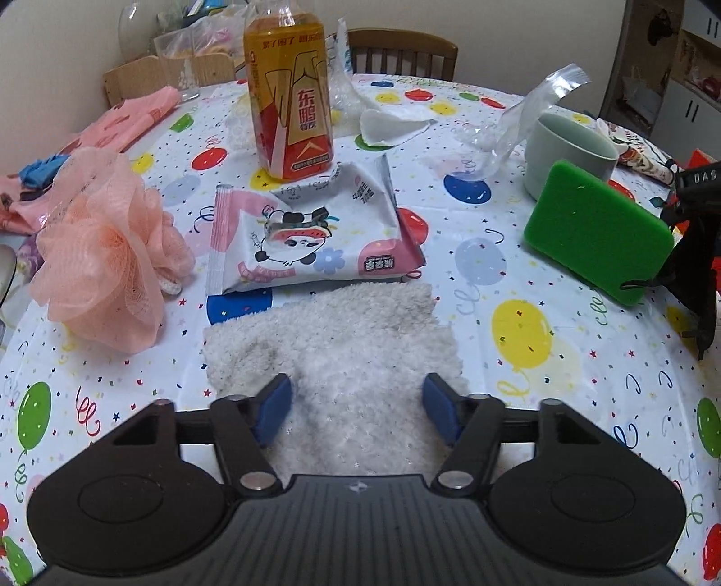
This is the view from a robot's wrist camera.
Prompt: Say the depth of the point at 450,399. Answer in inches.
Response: 4.2 inches

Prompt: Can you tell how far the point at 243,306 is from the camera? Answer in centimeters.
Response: 20.3 centimeters

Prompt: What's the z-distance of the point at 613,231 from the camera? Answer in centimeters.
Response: 18.4 centimeters

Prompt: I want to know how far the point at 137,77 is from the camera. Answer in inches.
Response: 19.6 inches

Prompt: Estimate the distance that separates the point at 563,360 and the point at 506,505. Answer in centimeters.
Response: 16.3 centimeters

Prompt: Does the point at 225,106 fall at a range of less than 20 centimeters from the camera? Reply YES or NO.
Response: NO

